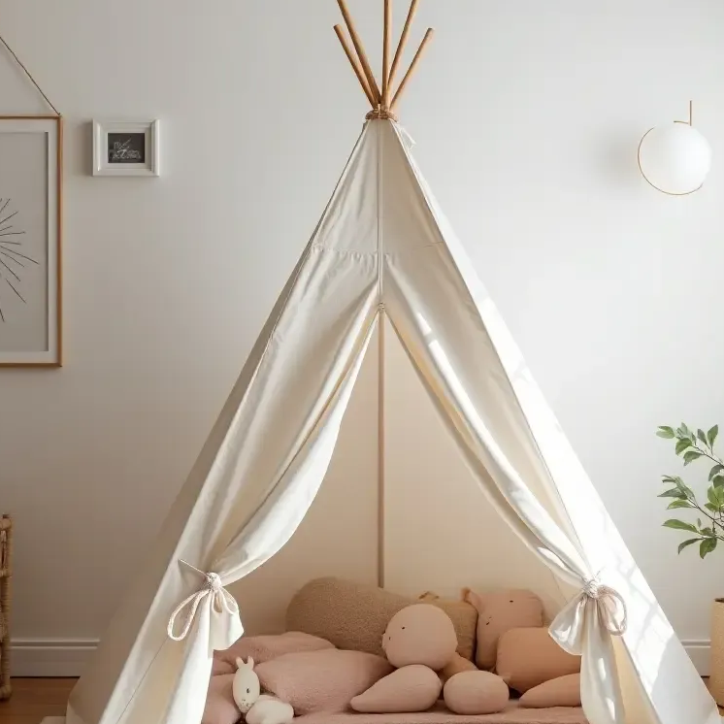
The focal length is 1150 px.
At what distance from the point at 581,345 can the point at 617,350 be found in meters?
0.13

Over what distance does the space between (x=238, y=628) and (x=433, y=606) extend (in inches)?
37.9

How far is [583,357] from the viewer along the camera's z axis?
13.1 ft

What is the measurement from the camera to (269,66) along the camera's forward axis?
4004 mm

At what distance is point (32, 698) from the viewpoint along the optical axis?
3618 millimetres

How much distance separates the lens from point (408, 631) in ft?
11.2

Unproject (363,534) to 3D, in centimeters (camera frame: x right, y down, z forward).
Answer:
(1, 59, 395)

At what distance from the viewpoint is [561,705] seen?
129 inches

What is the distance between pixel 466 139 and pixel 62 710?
7.48ft

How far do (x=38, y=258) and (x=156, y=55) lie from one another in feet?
2.66

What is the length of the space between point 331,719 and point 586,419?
142 centimetres

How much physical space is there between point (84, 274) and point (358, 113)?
1.10m

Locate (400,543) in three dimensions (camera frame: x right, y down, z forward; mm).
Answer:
(131, 620, 3931)

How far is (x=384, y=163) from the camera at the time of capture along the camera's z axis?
300cm

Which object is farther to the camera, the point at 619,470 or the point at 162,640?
the point at 619,470

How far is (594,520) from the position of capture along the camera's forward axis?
287cm

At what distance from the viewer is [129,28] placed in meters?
4.01

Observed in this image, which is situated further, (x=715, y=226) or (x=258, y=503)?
(x=715, y=226)

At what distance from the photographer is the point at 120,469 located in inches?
157

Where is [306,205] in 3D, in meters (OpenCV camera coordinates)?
(-0.19, -0.54, 3.99)

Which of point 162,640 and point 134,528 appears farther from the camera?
point 134,528
